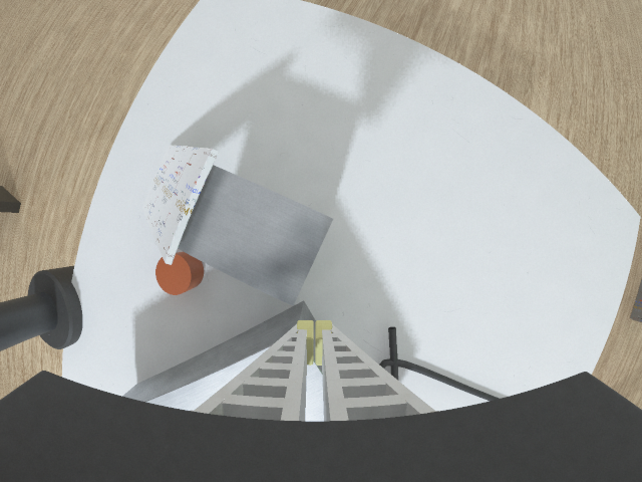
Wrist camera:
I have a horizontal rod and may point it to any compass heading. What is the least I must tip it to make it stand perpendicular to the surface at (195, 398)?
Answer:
Approximately 90°
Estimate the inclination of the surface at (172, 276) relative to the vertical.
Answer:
Approximately 90°
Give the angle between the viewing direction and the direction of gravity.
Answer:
Approximately 2°
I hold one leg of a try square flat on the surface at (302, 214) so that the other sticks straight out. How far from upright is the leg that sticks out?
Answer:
Approximately 0°
